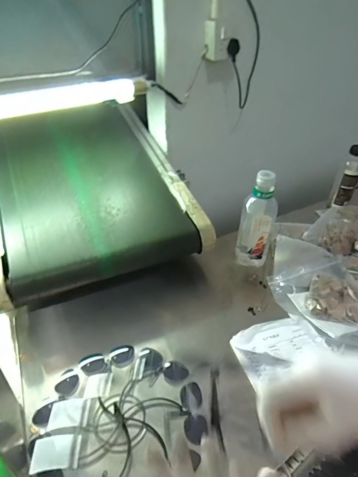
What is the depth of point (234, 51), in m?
0.87
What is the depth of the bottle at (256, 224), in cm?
83.4
